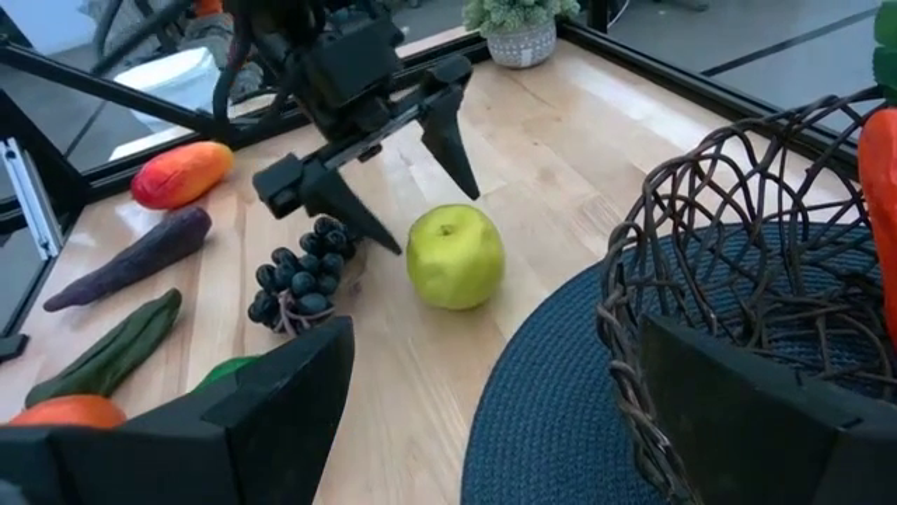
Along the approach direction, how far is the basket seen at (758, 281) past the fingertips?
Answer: 6 in forward.
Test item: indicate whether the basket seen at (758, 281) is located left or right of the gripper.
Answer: My answer: right.
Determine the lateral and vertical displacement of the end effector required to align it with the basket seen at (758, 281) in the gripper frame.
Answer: Move 7 in right and 2 in down.
